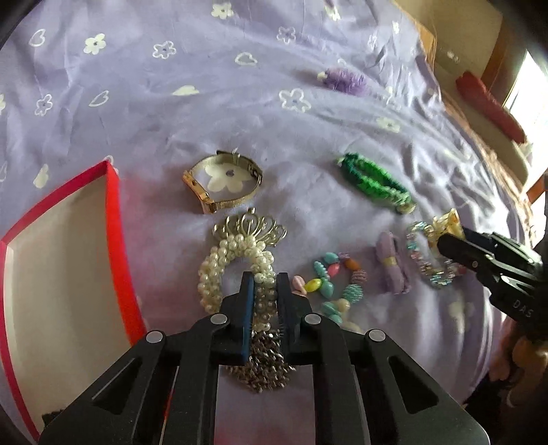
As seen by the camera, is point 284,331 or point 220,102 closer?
point 284,331

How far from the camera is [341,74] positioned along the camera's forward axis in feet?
0.835

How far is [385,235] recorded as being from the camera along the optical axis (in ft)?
0.469

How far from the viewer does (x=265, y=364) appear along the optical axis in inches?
4.22

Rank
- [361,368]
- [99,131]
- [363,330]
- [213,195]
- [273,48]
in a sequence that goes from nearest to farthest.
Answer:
[361,368], [363,330], [213,195], [99,131], [273,48]

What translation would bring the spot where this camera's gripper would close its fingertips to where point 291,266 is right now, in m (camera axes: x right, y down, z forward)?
(0.019, -0.007, 0.011)

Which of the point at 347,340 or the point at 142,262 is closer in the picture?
the point at 347,340

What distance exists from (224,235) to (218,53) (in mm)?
330

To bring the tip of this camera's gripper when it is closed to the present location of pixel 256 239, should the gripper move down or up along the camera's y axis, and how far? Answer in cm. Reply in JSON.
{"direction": "up", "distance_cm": 2.6}

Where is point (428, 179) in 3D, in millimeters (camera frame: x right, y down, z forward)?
(209, -58, 204)

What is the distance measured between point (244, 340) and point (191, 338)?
0.064 feet

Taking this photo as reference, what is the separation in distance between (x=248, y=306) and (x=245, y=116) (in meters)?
0.194

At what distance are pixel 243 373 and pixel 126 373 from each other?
0.257ft

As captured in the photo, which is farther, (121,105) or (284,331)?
(121,105)

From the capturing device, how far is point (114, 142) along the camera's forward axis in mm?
182

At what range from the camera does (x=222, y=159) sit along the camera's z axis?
0.178 meters

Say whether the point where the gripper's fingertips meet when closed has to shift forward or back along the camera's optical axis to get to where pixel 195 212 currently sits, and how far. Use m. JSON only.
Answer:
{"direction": "forward", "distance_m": 0.027}

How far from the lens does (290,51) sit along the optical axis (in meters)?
0.305

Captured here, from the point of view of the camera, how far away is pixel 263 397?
9.6 centimetres

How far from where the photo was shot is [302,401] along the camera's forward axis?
0.094 metres

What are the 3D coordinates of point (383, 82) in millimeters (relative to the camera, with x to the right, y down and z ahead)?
(301, -362, 380)

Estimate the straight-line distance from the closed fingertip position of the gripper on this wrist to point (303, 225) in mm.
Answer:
53

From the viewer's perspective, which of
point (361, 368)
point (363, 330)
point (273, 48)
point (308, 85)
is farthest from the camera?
point (273, 48)

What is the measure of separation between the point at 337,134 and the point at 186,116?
0.168 m

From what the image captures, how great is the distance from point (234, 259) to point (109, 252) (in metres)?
0.084

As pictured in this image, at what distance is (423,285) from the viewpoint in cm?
13.6

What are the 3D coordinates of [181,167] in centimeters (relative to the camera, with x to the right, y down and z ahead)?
(-7.4, -5.2, 17.5)
